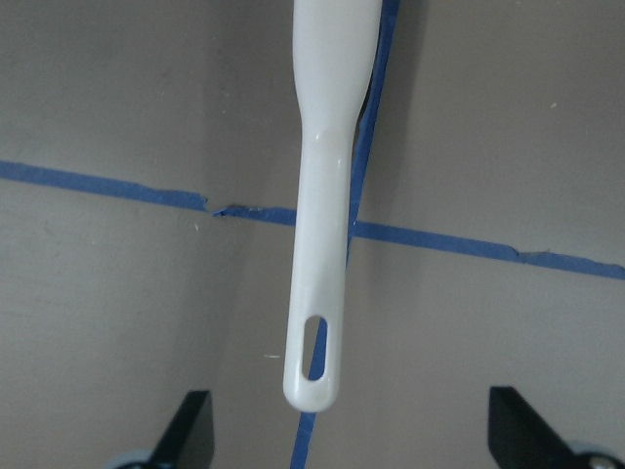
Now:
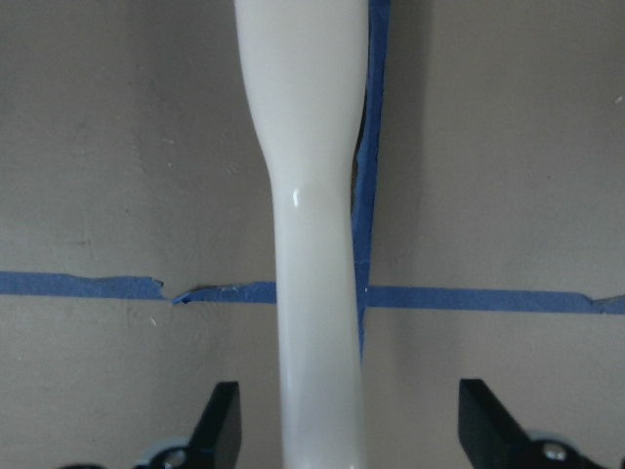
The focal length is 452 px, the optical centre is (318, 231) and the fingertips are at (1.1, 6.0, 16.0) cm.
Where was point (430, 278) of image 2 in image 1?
[401, 221]
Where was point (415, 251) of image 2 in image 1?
[393, 199]
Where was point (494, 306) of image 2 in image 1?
[446, 247]
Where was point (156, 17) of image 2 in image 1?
[230, 2]
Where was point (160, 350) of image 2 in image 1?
[198, 249]
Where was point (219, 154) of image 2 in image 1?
[260, 109]
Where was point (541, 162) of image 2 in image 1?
[492, 144]
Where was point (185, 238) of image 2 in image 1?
[227, 168]
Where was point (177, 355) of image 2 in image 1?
[210, 254]
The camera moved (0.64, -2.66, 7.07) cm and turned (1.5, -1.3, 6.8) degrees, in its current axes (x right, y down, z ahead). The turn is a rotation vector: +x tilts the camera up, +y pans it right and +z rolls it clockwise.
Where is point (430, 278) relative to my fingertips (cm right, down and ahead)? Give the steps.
Same point in image 1: (401, 221)
Lens distortion: small
Without the rotation = (401, 221) rotated by (-1.5, 1.3, -6.8) degrees = (411, 222)
Disparity in y = 222 - 278 = -56 px
Pixels from centre = 222 - 231 = -9 px
Depth = (focal length · move down - pixels from centre · move ahead) / disparity = (452 · (-2.66) - (-9) · 7.07) / (-56) = (-1202.32 - (-63.63)) / (-56) = -1138.69 / (-56) = 20.3 cm
Right of the camera = (x - centre x) · depth / focal length = (430 - 318) · 20.3 / 452 = 5.0 cm
Down from the camera = (y - centre y) · depth / focal length = (278 - 231) · 20.3 / 452 = 2.1 cm
From the fingertips = (right, down, depth) - fingertips = (5.0, 2.1, 20.3) - (1.1, 6.0, 16.0) = (3.9, -3.9, 4.3) cm
Would closing now pinch that exact spot? no
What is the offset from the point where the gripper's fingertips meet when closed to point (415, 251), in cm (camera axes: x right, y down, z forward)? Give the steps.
Same point in image 1: (393, 199)
Lens distortion: small
Without the rotation = (393, 199) rotated by (-1.5, 1.3, -6.8) degrees = (400, 201)
Disparity in y = 201 - 251 = -50 px
Pixels from centre = 201 - 231 = -30 px
Depth = (focal length · move down - pixels from centre · move ahead) / disparity = (452 · (-2.66) - (-30) · 7.07) / (-50) = (-1202.32 - (-212.1)) / (-50) = -990.22 / (-50) = 19.8 cm
Right of the camera = (x - centre x) · depth / focal length = (415 - 318) · 19.8 / 452 = 4.2 cm
Down from the camera = (y - centre y) · depth / focal length = (251 - 231) · 19.8 / 452 = 0.9 cm
From the fingertips = (right, down, depth) - fingertips = (4.2, 0.9, 19.8) - (1.1, 6.0, 16.0) = (3.1, -5.1, 3.8) cm
Would closing now pinch that exact spot? no
